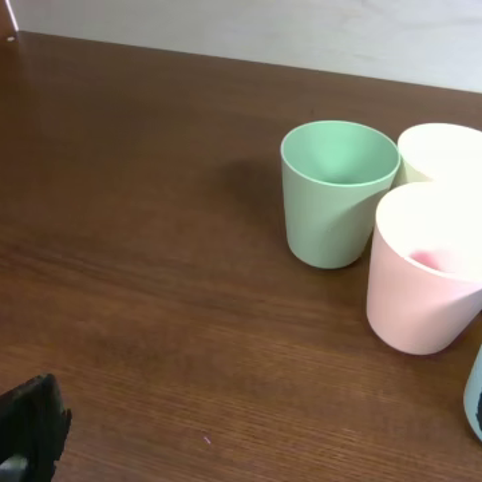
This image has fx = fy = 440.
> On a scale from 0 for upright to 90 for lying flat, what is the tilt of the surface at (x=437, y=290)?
7°
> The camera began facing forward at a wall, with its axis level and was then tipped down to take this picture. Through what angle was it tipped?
44°
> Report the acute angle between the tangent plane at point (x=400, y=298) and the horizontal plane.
82°
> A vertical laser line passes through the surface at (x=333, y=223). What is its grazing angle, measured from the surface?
8°
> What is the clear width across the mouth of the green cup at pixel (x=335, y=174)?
6.6 cm
